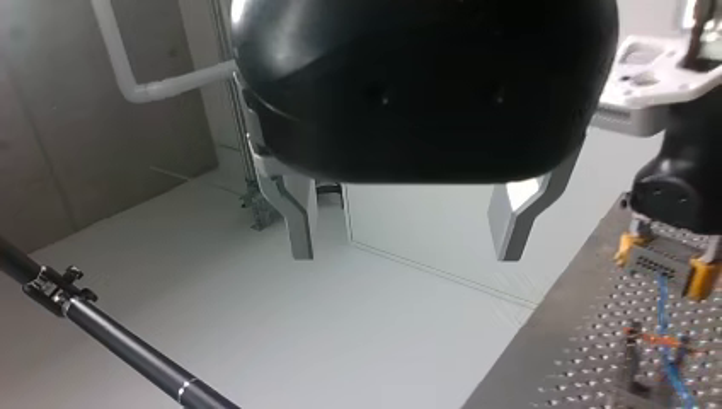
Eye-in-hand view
Point (283, 234) lies at roughly 2.14 m from the camera.
Point (97, 207) sits 2.47 m from the camera.
For point (104, 322) versus point (206, 201), the deeper object is point (206, 201).
A straight line from point (320, 190) to point (283, 234) would be 0.29 m long.
The scene depth at point (320, 190) is 2.31 m.
The camera sees point (322, 195) at a depth of 2.32 m.
Relative to the camera, point (63, 145) sits at a depth of 2.29 m.
